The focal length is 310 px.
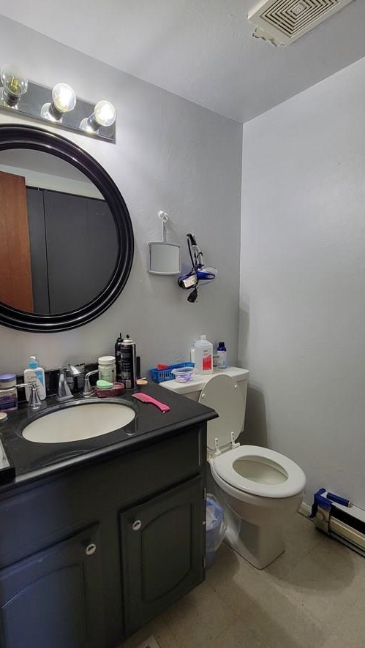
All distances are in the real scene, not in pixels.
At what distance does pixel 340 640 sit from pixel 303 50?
229 cm

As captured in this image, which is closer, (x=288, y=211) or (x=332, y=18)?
(x=332, y=18)

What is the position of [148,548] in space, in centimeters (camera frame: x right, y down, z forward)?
(-11, 72, 97)

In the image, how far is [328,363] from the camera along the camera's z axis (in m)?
1.60

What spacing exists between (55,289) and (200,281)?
76 cm

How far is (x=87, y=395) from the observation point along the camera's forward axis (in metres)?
1.24

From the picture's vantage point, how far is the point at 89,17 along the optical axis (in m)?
1.16

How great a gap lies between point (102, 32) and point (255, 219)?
3.65 feet

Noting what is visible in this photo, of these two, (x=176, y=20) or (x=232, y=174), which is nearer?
(x=176, y=20)

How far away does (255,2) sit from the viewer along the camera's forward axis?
114cm

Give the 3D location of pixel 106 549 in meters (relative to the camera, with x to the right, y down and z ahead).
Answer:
(-0.22, 0.66, 0.87)

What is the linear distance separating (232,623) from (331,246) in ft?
5.45

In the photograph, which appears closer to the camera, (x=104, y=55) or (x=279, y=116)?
(x=104, y=55)

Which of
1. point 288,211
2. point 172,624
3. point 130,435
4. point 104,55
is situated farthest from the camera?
point 288,211

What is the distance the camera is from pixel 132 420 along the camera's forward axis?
40.2 inches

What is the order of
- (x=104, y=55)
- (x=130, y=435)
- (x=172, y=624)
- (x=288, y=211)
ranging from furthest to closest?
1. (x=288, y=211)
2. (x=104, y=55)
3. (x=172, y=624)
4. (x=130, y=435)

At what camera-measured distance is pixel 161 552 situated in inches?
39.6

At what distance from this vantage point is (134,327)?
151cm

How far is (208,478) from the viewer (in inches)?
67.0

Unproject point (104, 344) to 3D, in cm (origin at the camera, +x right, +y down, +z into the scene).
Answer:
(-36, 10, 142)

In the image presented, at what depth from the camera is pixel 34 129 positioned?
1.18m

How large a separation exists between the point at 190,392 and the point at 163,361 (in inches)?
9.6

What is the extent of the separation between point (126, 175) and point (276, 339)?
1.18m
